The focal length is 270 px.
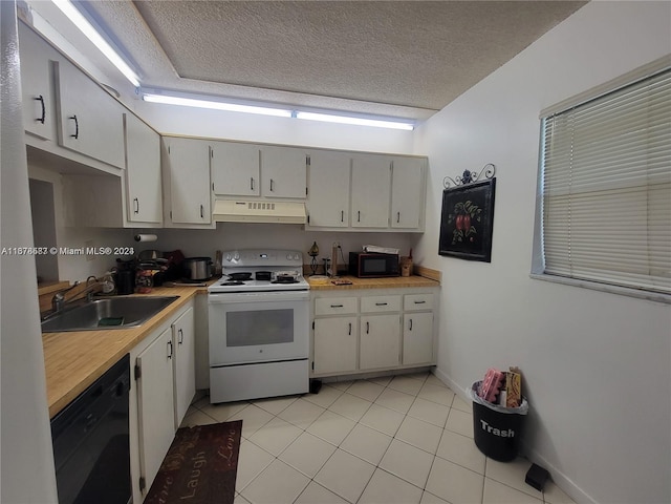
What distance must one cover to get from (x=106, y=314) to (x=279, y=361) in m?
1.28

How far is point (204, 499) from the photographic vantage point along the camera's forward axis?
1427 mm

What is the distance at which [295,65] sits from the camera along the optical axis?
199 cm

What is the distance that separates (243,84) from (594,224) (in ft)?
8.64

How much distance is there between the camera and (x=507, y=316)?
189 centimetres

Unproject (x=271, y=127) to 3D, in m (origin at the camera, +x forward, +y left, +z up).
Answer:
(2.84, 0.69, 1.32)

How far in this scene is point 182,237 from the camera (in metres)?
2.73

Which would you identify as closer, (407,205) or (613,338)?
(613,338)

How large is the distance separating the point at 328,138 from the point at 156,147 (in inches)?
65.3

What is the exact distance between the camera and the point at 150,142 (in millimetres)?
2107

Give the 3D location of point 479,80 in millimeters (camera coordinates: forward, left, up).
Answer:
(2152, -1164, 1384)

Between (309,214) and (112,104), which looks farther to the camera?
(309,214)

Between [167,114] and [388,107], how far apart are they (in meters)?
2.19

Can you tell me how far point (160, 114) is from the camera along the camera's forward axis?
262cm

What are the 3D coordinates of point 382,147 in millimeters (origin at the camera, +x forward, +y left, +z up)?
(3168, -555, 1240)

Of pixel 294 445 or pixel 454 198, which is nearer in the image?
pixel 294 445

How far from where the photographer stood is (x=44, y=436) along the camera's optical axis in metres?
0.58

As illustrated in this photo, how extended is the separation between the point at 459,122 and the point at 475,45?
2.28 feet

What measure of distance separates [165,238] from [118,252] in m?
0.43

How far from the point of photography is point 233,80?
2.21 m

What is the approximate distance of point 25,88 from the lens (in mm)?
1006

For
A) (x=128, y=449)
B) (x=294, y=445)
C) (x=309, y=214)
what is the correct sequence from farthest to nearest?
(x=309, y=214), (x=294, y=445), (x=128, y=449)

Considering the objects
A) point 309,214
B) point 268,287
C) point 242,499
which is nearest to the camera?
point 242,499
